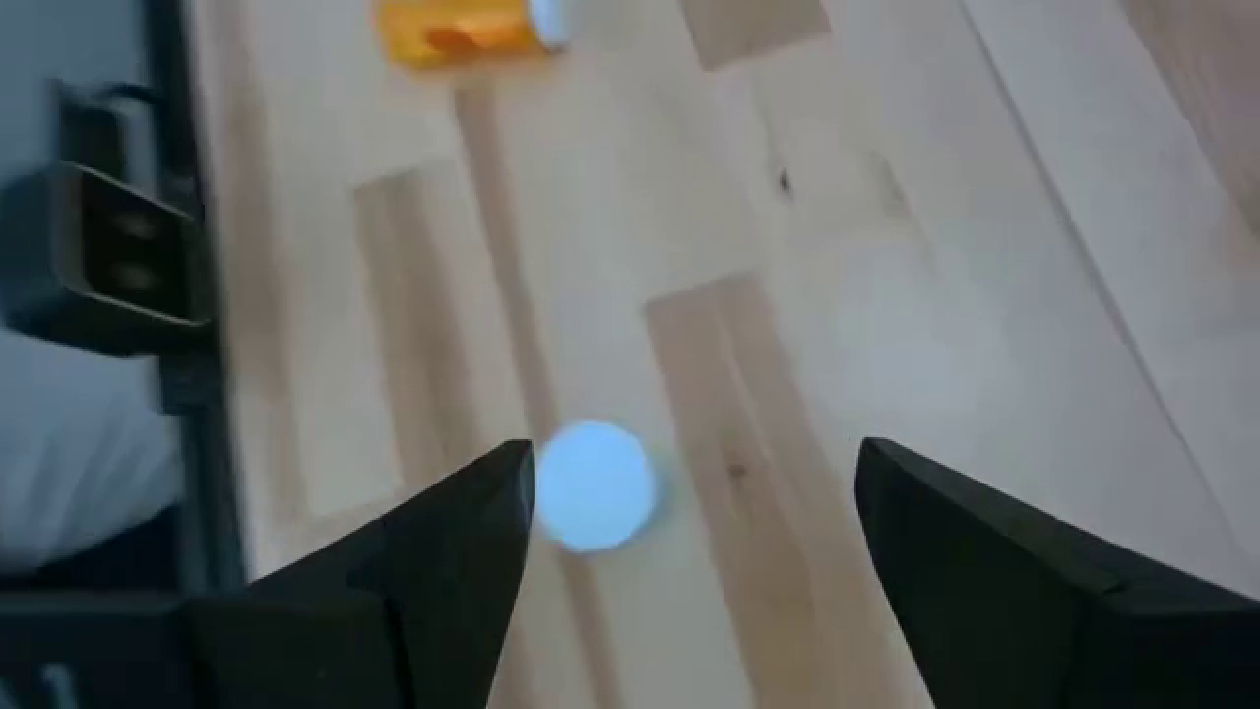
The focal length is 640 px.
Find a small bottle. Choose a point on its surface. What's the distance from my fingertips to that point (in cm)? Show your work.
Where the fingertips would meet: at (704, 464), depth ~ 10.9 cm
Small bottle: at (440, 32), depth ~ 22.8 cm
Ahead = object depth - fingertip depth = 22.8 - 10.9 = 11.9 cm
Right of the fingertips ~ -8.3 cm
Down from the fingertips ~ -13.4 cm
Straight-line distance = sqrt(ahead**2 + right**2 + down**2) = sqrt(11.9**2 + (-8.3)**2 + (-13.4)**2) = 19.7 cm
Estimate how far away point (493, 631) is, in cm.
8.6
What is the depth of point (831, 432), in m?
0.19
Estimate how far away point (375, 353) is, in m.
0.22
